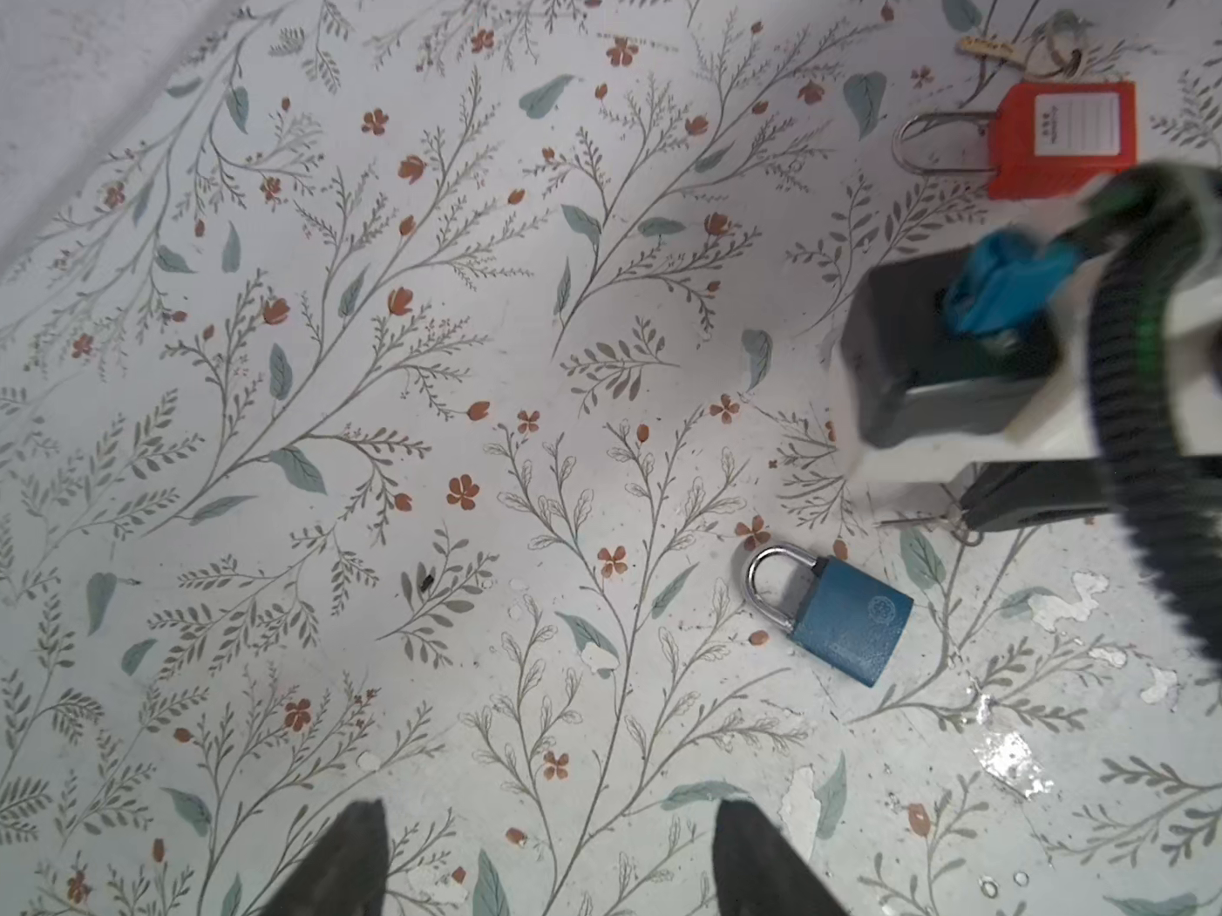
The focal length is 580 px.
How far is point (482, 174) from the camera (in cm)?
31.7
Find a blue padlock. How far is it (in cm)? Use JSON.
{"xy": [845, 625], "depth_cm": 23.2}
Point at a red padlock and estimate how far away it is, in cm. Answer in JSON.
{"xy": [1061, 127], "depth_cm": 24.4}
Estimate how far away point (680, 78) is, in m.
0.30
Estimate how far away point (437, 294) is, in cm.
30.9
